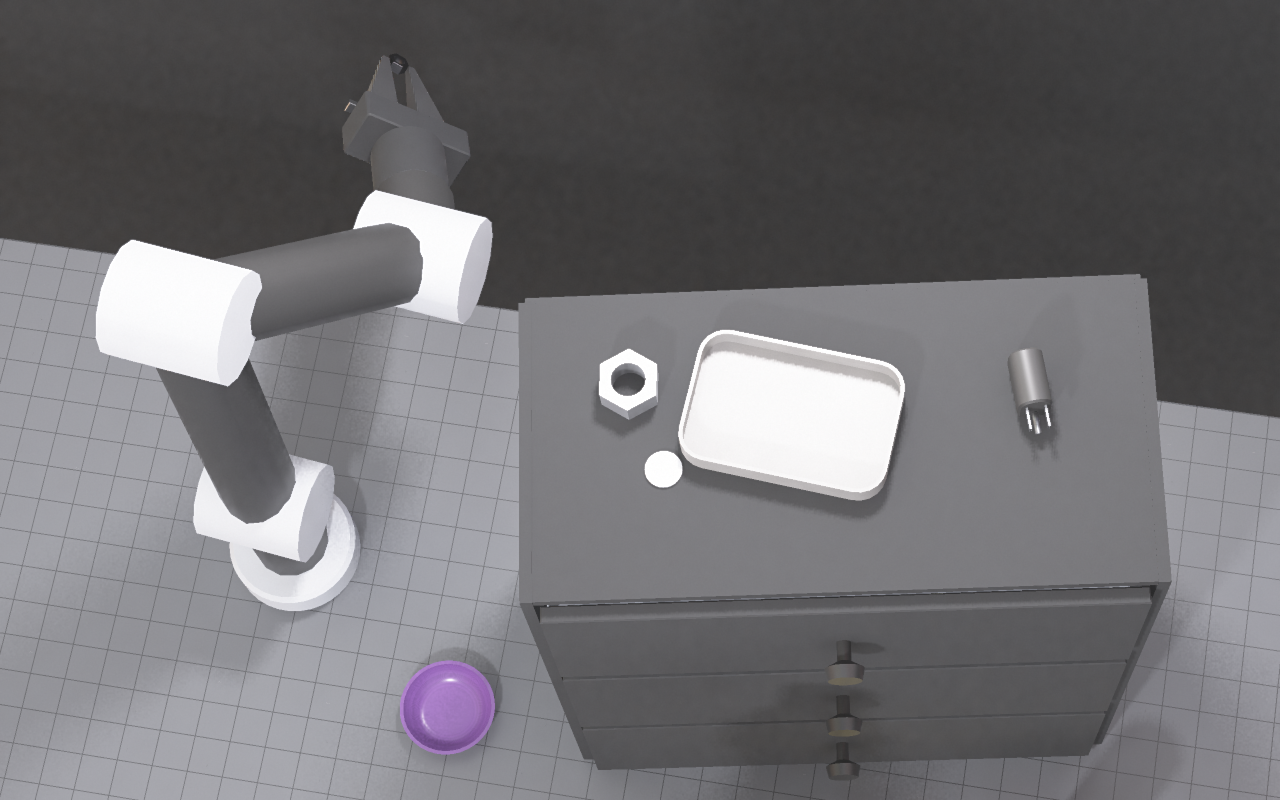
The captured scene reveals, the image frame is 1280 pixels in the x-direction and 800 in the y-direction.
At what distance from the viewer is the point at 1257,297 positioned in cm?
276.7

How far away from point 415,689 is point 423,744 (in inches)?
1.97

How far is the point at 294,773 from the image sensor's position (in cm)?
234.5

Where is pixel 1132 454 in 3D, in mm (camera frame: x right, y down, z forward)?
(331, 37, 1859)

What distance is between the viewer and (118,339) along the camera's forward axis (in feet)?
6.277

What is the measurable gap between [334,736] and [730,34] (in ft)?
2.286

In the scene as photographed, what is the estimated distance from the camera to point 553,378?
6.246 ft

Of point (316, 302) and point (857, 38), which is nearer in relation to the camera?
point (316, 302)

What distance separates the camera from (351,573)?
2.387m

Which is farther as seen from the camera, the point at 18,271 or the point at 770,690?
the point at 18,271

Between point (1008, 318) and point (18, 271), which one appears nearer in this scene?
point (1008, 318)

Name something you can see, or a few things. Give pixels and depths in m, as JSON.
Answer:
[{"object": "tray", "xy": [792, 414], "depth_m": 1.881}, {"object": "bowl", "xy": [447, 707], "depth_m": 2.351}]

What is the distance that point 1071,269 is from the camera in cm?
278.2

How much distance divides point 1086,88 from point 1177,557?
412 millimetres

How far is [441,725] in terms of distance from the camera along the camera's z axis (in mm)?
2346

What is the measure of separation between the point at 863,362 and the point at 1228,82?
24.65 inches

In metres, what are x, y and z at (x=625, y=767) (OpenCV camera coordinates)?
(-0.012, 0.307, 2.309)

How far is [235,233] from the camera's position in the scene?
10.181 ft
